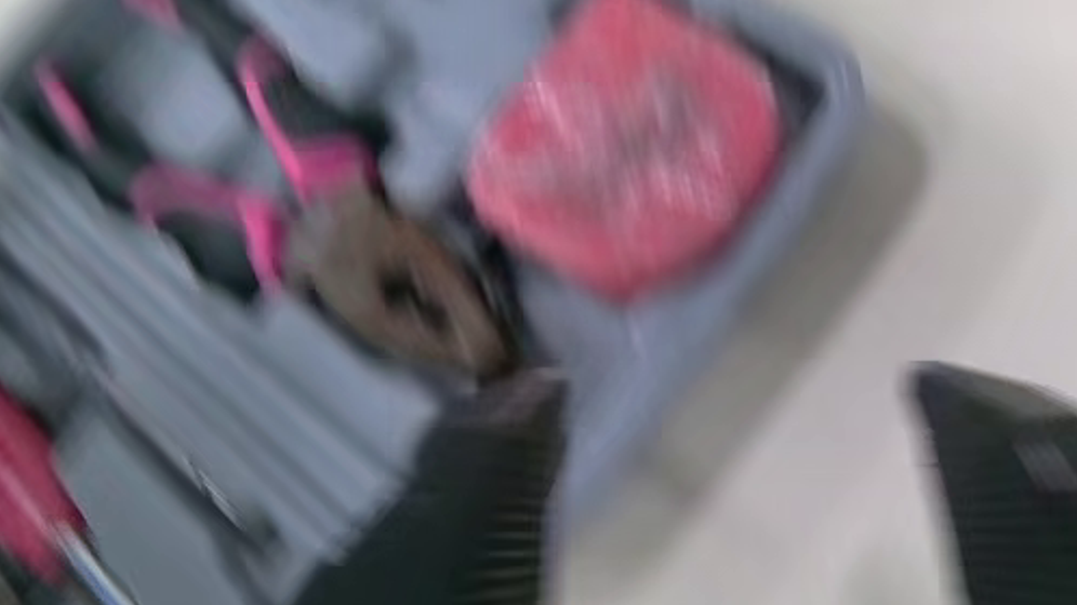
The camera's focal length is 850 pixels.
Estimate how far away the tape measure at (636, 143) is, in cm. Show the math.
True span: about 5.5 cm
Endpoints: (545, 267), (718, 33)
Span in pixels = sqrt((718 - 545)^2 + (267 - 33)^2) = 291 px
Depth = focal length * true span / span in pixels = 850 * 5.5 / 291 = 16.1 cm
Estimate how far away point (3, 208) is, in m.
0.207
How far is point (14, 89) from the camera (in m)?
0.212
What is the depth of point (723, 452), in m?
0.159
